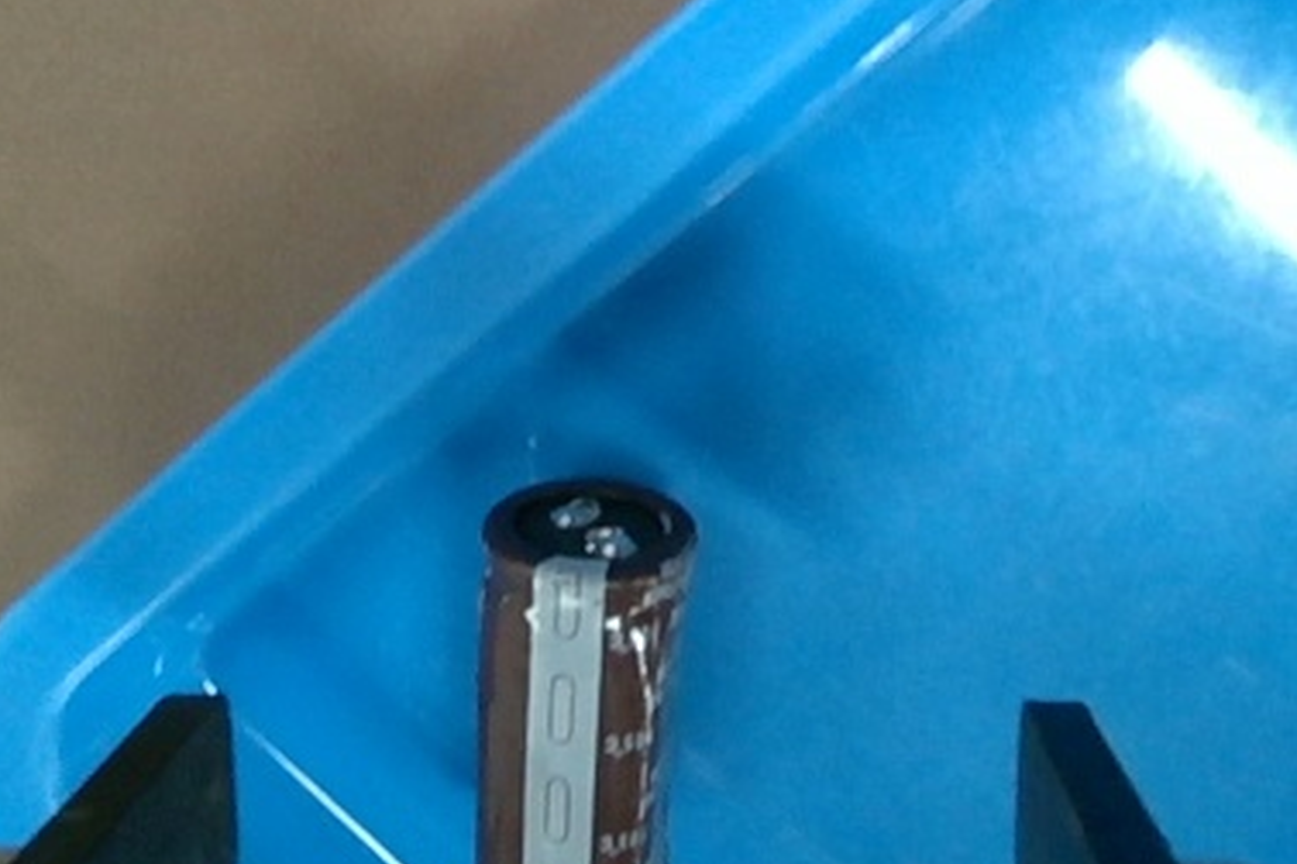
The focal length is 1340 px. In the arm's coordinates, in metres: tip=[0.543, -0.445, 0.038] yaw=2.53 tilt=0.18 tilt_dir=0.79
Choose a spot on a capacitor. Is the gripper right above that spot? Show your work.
Capacitor: pixel (586, 714)
Where the gripper would land: (634, 714)
Gap right in the picture ≈ -0.006 m
Gap up in the picture ≈ 0.000 m
Picture right, in the arm's axes = (cos(yaw), sin(yaw)) = (cos(2.53), sin(2.53)) = (-0.819, 0.574)
Picture up, in the arm's axes = (-sin(yaw), cos(yaw)) = (-0.574, -0.819)
Move = gap right × picture right + gap up × picture up = -0.006 × (-0.819, 0.574) + 0.000 × (-0.574, -0.819) = (0.005, -0.003) m
New position = tip + move = (0.543, -0.445) + (0.005, -0.003) = (0.548, -0.448) m
Length of the move = √(0.005² + (-0.003)²) = 0.006 m
Lined up (within 0.02 m)? 0.006 < 0.02, so yes
